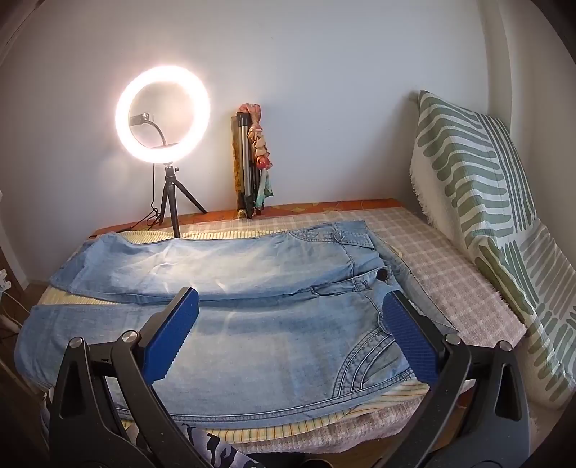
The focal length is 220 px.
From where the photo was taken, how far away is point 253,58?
1.485ft

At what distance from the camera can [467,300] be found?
328 mm

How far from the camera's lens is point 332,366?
0.239 m

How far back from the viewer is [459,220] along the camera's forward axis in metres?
0.470

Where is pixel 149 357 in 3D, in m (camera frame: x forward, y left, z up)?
(0.055, 0.048, -0.046)

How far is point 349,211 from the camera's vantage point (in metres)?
0.674

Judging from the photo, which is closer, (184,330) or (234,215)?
(184,330)

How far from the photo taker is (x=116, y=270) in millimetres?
398

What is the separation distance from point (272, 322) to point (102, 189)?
2.167 ft

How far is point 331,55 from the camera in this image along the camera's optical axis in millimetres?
479

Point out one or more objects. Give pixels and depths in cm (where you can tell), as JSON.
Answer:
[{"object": "jeans", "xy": [259, 346], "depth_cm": 27.4}, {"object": "green-striped pillow", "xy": [479, 201]}]

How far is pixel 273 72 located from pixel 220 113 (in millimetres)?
187

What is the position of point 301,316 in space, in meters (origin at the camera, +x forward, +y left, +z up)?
(0.316, -0.022, -0.138)

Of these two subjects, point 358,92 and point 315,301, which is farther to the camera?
point 358,92

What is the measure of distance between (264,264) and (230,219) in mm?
249

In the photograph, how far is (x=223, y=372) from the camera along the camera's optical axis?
9.24 inches

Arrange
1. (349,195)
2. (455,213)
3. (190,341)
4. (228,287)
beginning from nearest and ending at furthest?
(190,341)
(228,287)
(455,213)
(349,195)

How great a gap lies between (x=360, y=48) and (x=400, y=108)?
9.49 inches
